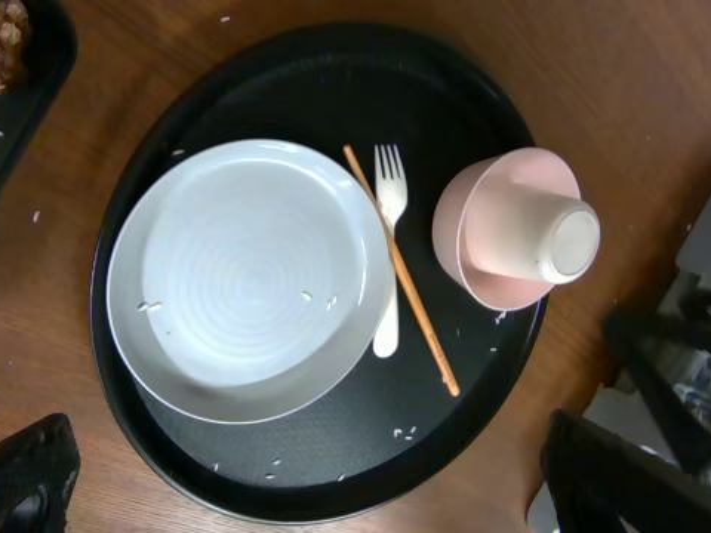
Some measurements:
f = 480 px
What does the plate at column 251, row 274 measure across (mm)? about 186 mm
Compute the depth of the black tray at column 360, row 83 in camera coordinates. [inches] about 12.8 in
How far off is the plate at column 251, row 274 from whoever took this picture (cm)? about 32.4 cm
